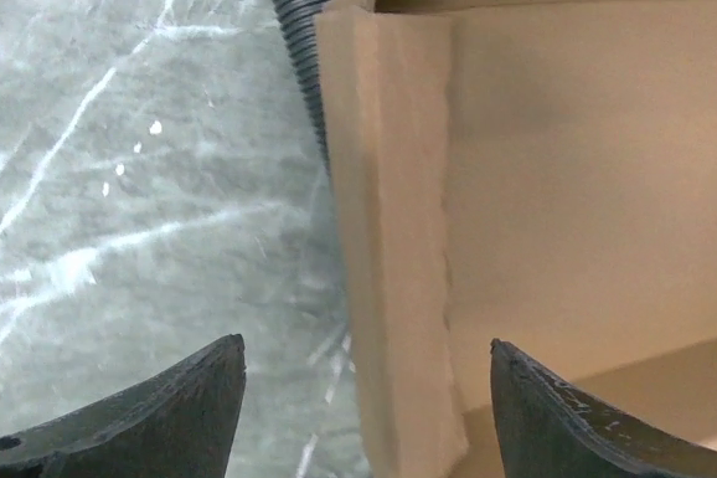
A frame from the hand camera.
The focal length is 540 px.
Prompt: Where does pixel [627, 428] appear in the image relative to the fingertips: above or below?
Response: In the image, pixel [627, 428] is below the fingertips.

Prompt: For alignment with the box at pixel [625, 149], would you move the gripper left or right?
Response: Right.

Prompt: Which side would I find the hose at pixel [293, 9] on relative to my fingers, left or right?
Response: That's left.

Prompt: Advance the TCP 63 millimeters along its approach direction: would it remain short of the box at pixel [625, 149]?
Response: Yes.

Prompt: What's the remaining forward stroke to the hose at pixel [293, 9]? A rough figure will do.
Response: Roughly 5 inches.

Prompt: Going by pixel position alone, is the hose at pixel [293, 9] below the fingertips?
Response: No.

